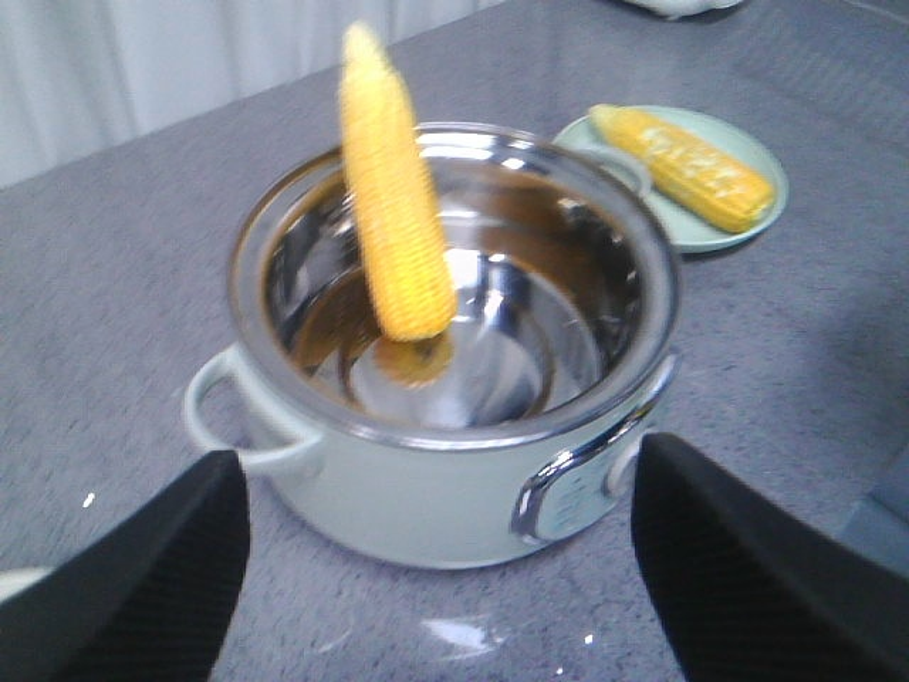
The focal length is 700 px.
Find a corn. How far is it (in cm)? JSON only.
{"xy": [712, 183], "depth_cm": 57.2}
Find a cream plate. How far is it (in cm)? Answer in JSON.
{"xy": [692, 235], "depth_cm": 57.9}
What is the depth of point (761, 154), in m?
0.632
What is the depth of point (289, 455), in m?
0.303
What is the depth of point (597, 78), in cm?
75.2
